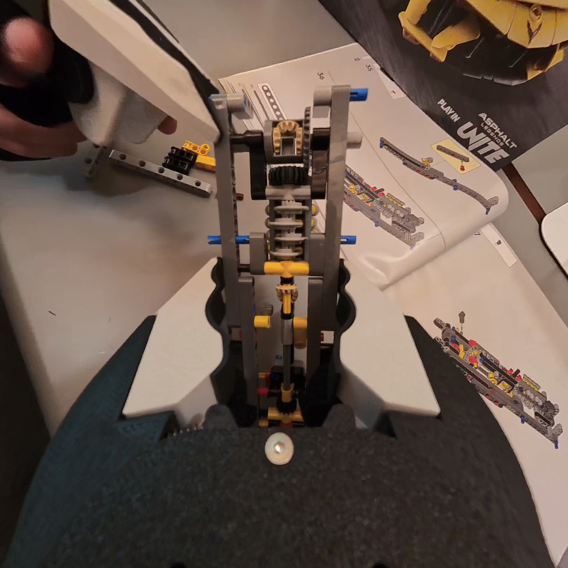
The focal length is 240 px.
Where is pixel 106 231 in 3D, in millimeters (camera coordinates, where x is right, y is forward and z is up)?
(-144, 194, 42)

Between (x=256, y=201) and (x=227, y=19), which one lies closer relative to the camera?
(x=256, y=201)

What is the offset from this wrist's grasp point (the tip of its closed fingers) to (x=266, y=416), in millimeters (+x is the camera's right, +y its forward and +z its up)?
(-10, -2, -99)

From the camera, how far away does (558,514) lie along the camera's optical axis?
20.5cm

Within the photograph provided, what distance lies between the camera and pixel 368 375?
0.225 feet

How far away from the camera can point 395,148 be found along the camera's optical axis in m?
0.260

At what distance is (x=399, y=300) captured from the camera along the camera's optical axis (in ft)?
0.733

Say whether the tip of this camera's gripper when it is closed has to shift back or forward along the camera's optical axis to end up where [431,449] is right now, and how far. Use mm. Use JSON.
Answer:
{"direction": "back", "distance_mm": 100}

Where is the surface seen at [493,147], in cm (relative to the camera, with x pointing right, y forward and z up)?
(22.4, 25.5, 14.7)

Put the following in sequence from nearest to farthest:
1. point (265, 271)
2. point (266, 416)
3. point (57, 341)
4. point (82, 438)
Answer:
1. point (82, 438)
2. point (265, 271)
3. point (266, 416)
4. point (57, 341)

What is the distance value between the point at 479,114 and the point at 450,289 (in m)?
0.186

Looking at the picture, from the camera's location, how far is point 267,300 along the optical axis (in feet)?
0.672

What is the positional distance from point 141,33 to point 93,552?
155 mm

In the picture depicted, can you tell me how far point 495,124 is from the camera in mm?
243

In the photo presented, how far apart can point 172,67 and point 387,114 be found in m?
0.263

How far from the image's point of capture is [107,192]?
0.201 m

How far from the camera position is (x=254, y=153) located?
0.390 feet

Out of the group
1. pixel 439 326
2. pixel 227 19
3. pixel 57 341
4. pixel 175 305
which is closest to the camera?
pixel 175 305

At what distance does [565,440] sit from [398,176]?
29.6 cm

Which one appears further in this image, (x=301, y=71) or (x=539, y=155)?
(x=539, y=155)

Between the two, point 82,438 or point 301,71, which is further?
point 301,71

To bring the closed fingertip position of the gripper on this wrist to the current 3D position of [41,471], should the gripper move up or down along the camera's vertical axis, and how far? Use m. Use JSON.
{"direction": "down", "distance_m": 0.054}

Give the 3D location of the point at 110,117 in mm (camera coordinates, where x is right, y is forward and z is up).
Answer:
(-82, 113, 79)

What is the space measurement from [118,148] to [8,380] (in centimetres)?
19.2

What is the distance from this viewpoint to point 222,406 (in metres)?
0.060

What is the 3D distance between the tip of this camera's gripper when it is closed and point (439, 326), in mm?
173
